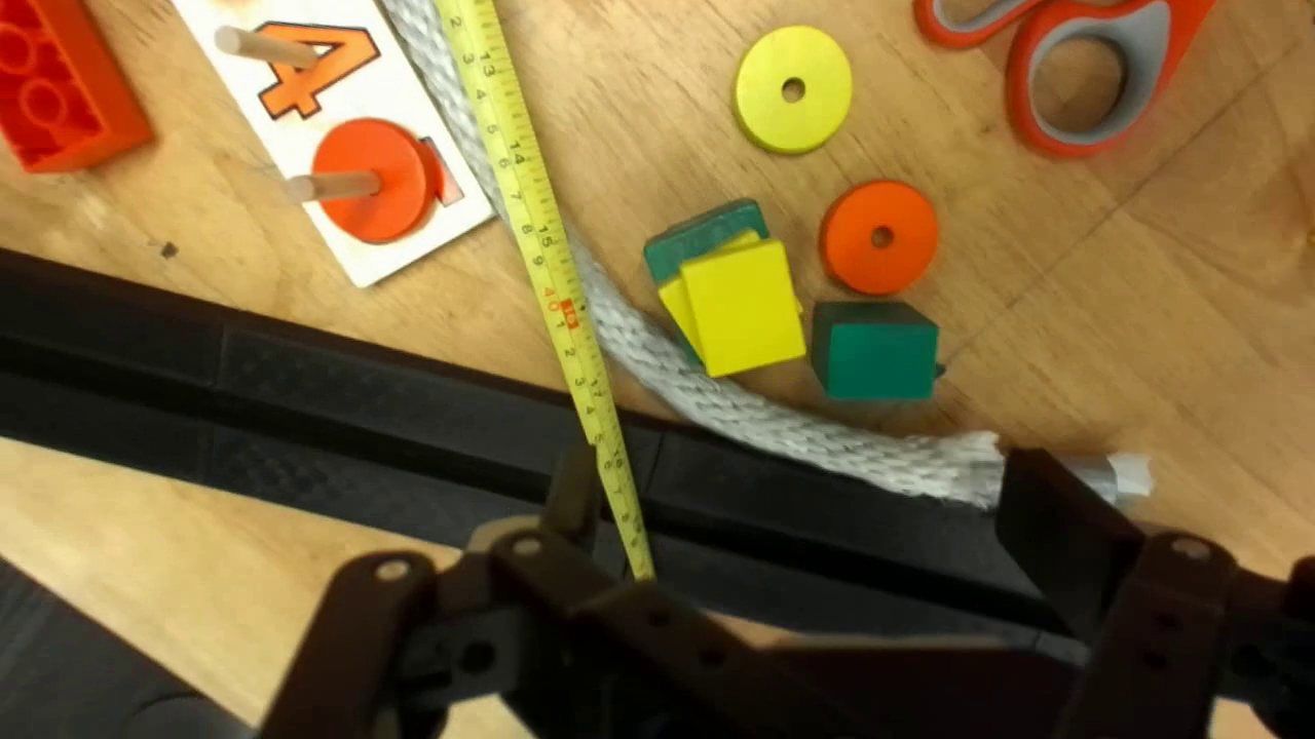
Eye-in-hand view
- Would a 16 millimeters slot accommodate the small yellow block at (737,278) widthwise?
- No
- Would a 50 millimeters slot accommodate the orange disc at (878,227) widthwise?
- Yes
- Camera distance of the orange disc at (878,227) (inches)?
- 9.7 inches
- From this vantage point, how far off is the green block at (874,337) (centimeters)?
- 22.7 centimeters
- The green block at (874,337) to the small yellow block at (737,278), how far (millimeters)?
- 48 millimeters
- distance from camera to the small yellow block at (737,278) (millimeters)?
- 212 millimeters
